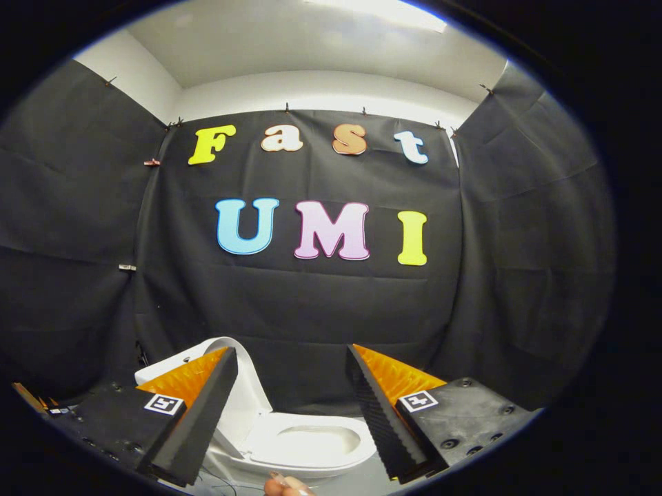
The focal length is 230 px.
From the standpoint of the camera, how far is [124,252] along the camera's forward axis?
32.96 inches

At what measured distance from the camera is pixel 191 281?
0.91 m

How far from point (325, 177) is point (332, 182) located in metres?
0.05

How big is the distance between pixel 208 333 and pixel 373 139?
1.54m

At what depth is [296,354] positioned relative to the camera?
0.92 meters

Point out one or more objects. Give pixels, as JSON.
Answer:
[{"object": "lid", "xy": [242, 386]}, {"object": "toilet", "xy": [304, 448]}]

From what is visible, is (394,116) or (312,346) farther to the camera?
(394,116)

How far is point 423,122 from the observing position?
136.4cm

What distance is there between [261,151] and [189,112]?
3.171ft

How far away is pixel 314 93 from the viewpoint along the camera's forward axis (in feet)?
4.41

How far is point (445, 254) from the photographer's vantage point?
110.3cm

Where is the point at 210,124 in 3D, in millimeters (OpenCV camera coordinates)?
(-761, -988, 1154)

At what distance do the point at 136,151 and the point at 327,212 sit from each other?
1260mm

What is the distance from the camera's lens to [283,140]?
45.50 inches

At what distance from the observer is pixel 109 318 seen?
672mm

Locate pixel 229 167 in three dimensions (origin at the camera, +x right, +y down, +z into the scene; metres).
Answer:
(-0.539, -0.523, 1.081)
